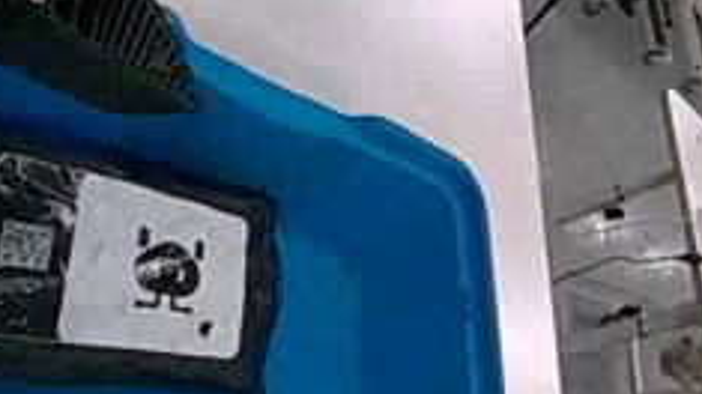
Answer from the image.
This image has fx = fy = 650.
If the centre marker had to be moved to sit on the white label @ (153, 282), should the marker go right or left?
left
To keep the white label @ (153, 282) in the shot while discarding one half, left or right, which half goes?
right
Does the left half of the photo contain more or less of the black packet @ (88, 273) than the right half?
more
